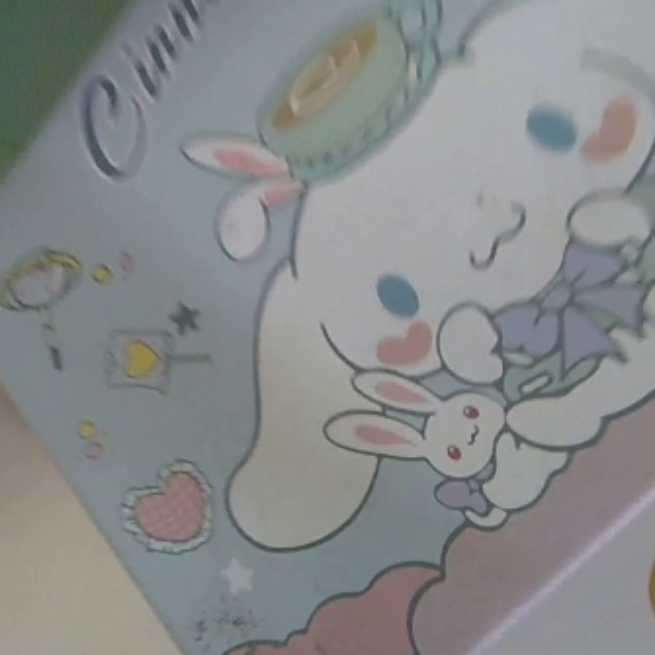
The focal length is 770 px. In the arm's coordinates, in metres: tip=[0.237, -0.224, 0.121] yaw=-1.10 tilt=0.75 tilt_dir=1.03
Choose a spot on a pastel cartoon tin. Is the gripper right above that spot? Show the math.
Pastel cartoon tin: pixel (448, 296)
Spot straight below the gripper: (361, 522)
Error right in the image ≈ 0.017 m
Error up in the image ≈ 0.035 m
Image right, in the arm's axes = (cos(yaw), sin(yaw)) = (cos(-1.10), sin(-1.10)) = (0.454, -0.891)
Image up, in the arm's axes = (-sin(yaw), cos(yaw)) = (0.891, 0.454)
Move = error right * image right + error up * image up = 0.017 * (0.454, -0.891) + 0.035 * (0.891, 0.454) = (0.039, 0.001) m
Target = tip + move = (0.237, -0.224) + (0.039, 0.001) = (0.276, -0.223) m
Length of the move = sqrt(0.039^2 + 0.001^2) = 0.039 m
Lined up (within 0.02 m)? 0.039 >= 0.02, so no
